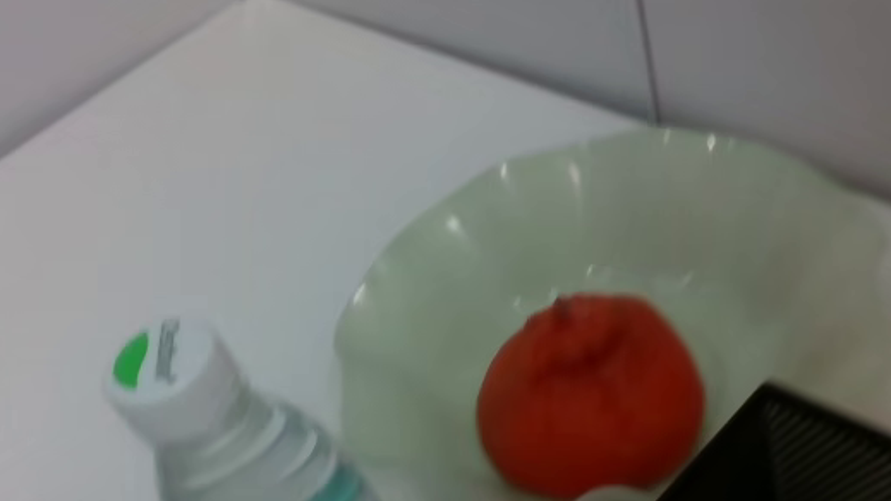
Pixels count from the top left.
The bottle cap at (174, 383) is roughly 31 mm across.
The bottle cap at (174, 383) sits 261 mm from the camera.
